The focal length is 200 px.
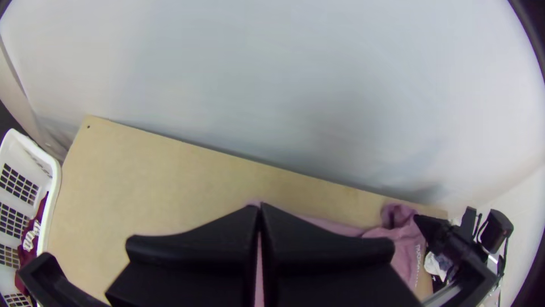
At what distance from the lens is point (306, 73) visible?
0.696ft

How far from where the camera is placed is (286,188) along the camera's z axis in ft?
1.152

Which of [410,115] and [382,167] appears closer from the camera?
[410,115]

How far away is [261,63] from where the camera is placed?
0.681ft

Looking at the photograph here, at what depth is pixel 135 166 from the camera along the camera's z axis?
0.946 feet

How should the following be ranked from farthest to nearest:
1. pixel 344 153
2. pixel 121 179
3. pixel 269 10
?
pixel 344 153 → pixel 121 179 → pixel 269 10

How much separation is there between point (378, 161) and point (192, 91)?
0.380m

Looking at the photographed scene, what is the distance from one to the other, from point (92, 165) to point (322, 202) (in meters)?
0.443

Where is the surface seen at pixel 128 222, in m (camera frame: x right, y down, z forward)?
(-0.207, 0.103, 0.248)

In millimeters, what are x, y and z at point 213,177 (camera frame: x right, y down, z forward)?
(-75, 34, 322)

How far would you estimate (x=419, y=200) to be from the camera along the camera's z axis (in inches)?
21.61

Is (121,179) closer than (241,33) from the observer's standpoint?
No

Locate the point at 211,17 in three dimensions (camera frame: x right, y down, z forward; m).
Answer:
(-0.047, -0.139, 0.155)

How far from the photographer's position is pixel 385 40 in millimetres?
148

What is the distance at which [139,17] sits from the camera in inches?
5.65

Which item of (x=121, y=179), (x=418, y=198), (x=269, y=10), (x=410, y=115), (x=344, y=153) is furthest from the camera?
(x=418, y=198)

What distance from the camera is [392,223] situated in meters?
0.390

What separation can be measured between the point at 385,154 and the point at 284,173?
21.4 cm

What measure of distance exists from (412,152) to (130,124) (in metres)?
0.574

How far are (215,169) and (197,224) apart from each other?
0.326ft

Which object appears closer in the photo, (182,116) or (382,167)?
(182,116)

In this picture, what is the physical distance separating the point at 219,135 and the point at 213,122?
0.033 metres

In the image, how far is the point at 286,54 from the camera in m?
0.192
